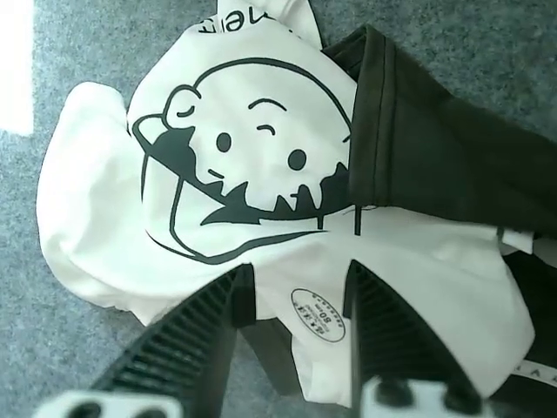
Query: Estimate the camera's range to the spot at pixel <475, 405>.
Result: Around 7.5 cm
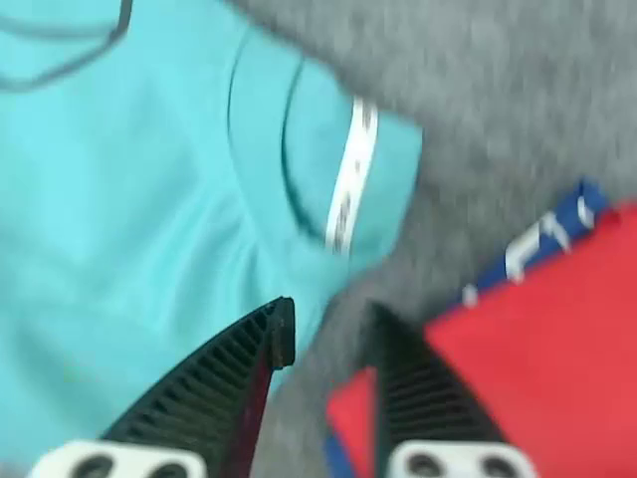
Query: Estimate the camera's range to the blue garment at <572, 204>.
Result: Around 20.3 cm
